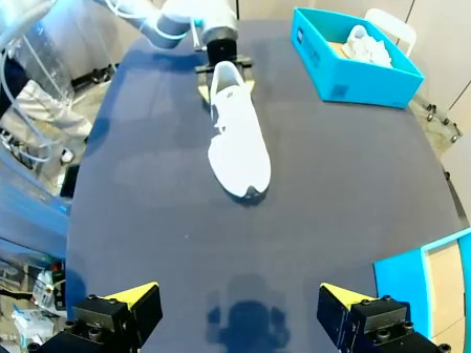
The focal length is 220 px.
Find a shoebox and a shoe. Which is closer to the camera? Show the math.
Shoebox: pixel (345, 80), depth ≈ 42.6 cm
Shoe: pixel (238, 156), depth ≈ 36.1 cm
Comparison: 36.1 < 42.6
Answer: shoe
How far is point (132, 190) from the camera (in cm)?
42.7
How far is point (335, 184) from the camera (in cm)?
41.6
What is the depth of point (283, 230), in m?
0.39
